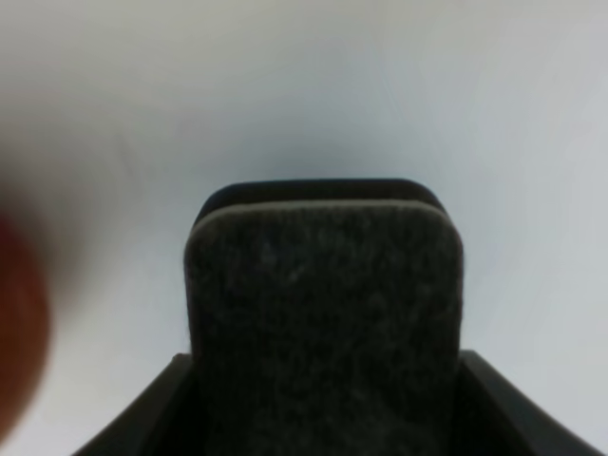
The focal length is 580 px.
**distance point (x=27, y=260) and point (x=417, y=154)
Give it in centimetres.**
12.6cm

**What's the camera depth reading for point (x=571, y=128), in centimetres?**
17.0cm

**Tell me if point (x=576, y=305) is farther away than point (x=437, y=63).**
yes

**Check which of point (x=237, y=32) and point (x=27, y=260) is farther from the camera.**
point (x=27, y=260)

